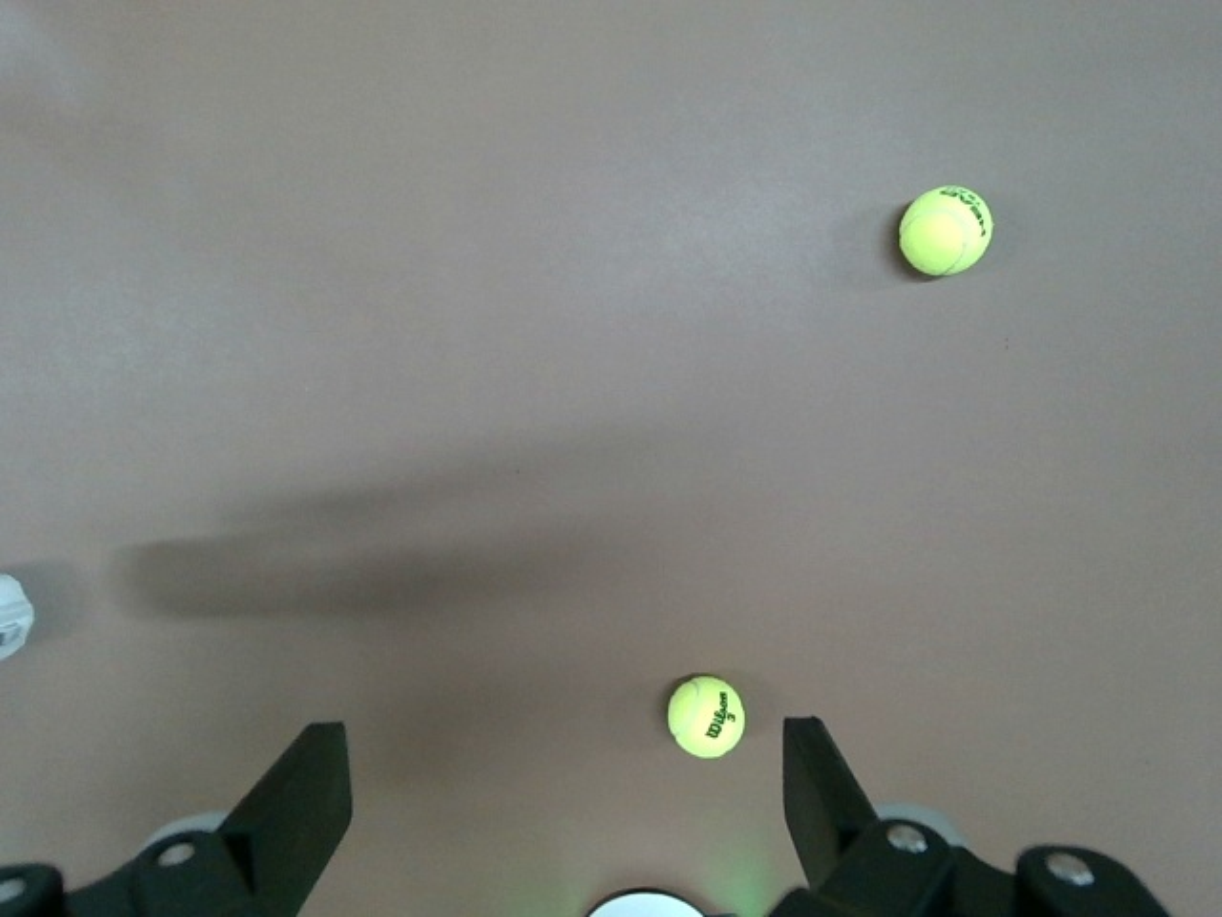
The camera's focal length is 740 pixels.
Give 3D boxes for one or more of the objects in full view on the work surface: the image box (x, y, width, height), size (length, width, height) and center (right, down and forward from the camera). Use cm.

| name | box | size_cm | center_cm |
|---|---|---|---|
| yellow tennis ball | [899, 185, 94, 90] | [6.3, 6.0, 5.5] | [25.9, -17.7, 57.8] |
| yellow tennis ball | [668, 674, 77, 84] | [6.3, 6.2, 5.9] | [8.4, 22.5, 66.1] |

